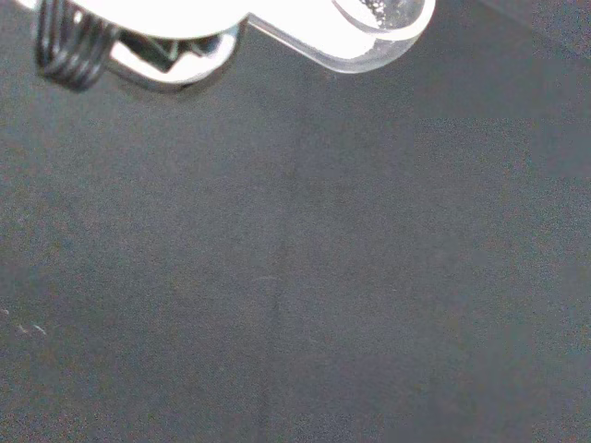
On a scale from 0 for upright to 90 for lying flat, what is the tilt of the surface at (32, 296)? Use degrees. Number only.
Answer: 90
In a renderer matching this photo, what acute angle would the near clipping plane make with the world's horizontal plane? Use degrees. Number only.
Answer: 37
